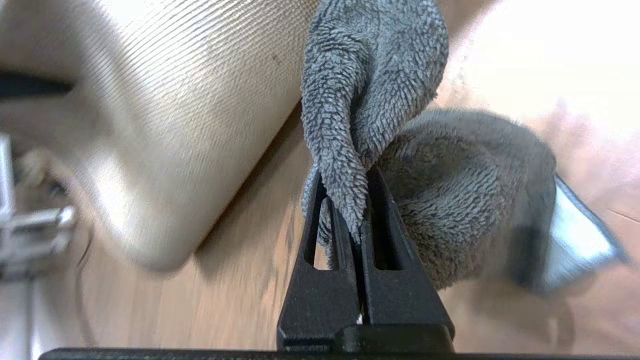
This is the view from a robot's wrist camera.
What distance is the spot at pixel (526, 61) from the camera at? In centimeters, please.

20.9 centimeters from the camera.

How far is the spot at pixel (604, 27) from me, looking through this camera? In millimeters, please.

It's about 184 millimeters away.

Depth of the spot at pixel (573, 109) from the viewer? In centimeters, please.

The depth is 19.6 centimeters.

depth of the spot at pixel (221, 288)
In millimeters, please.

Estimated at 451 millimeters.

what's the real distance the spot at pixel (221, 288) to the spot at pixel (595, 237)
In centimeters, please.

roughly 41.6 centimeters

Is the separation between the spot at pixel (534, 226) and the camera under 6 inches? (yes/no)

no

